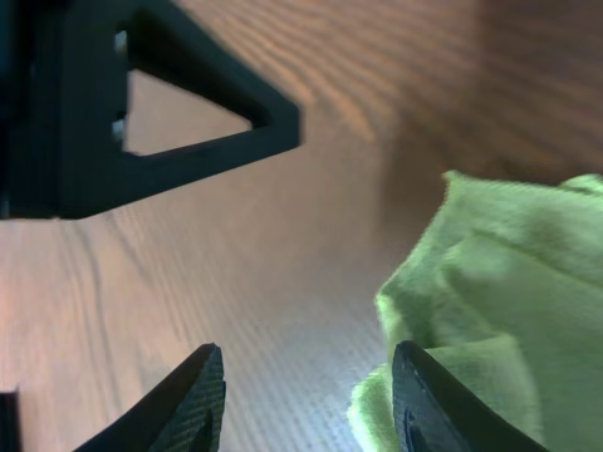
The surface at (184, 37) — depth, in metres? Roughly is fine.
Estimated at 0.11 metres.

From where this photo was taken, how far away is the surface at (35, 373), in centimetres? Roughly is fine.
Maybe 38 centimetres.

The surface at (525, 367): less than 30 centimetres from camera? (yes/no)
yes

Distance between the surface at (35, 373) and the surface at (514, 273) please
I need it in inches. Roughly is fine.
My estimate is 17 inches.

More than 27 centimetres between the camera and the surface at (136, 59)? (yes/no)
no

